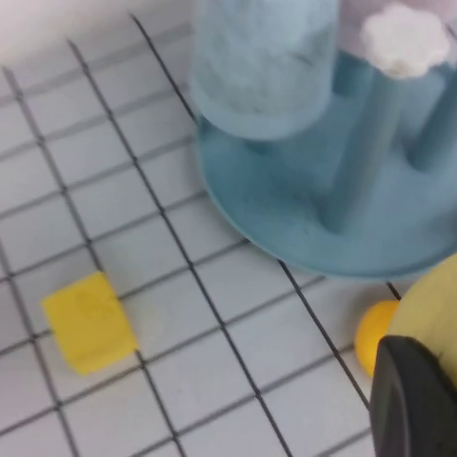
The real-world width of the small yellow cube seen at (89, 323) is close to 4 centimetres.
